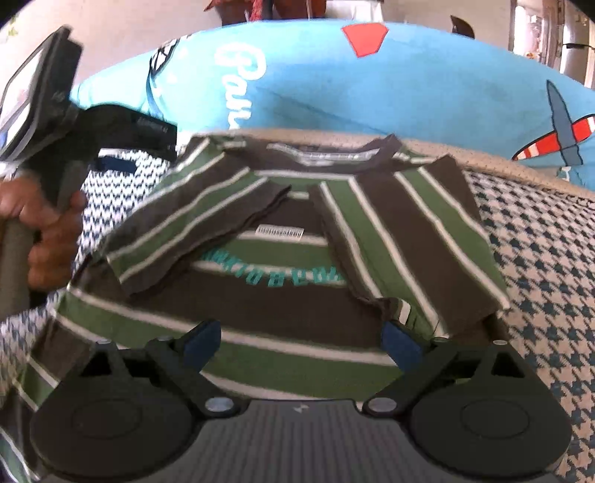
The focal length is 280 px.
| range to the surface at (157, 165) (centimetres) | 33.5 |
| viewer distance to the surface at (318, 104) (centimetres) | 32.3 |
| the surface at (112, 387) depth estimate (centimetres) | 5.4 |
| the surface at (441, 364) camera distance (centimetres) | 7.1 |
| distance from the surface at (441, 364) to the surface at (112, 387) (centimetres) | 9.3 |
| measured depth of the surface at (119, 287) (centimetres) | 20.1 |
